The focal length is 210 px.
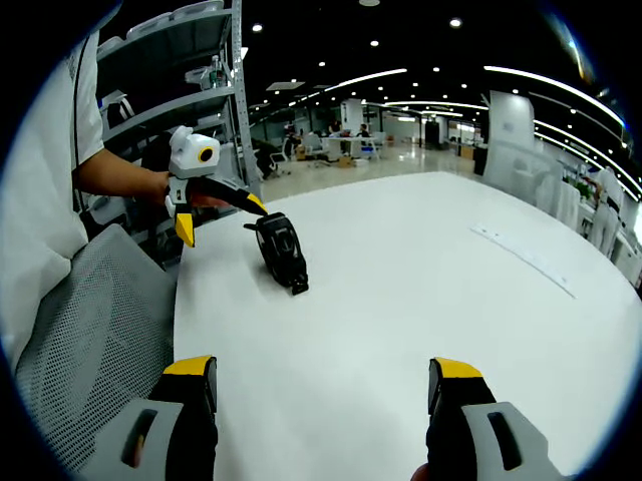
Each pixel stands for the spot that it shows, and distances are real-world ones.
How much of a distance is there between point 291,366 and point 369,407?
85 millimetres

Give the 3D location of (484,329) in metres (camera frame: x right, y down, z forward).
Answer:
(0.190, 0.089, 0.188)

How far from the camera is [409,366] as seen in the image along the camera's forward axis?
173 mm

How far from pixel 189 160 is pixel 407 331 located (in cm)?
36.6

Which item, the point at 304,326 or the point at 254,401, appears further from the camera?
the point at 304,326

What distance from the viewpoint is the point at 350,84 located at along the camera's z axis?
4.45 meters

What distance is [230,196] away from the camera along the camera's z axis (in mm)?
308

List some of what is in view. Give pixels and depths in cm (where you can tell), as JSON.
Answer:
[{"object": "grey mesh chair", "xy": [91, 332]}, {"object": "tape measure", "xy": [282, 252], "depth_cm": 26.6}]

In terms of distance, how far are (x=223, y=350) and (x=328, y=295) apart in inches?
5.76

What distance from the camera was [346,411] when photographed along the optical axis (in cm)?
14.4

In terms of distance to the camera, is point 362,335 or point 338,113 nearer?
point 362,335

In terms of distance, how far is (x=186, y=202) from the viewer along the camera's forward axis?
0.830ft

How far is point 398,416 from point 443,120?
6675 mm

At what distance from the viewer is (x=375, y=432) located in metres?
0.12

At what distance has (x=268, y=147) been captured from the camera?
4.05 metres

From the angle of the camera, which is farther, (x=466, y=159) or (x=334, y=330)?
(x=466, y=159)

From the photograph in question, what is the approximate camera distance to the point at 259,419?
0.14m

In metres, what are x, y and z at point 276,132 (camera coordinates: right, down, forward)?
(-1.303, -3.334, 5.036)
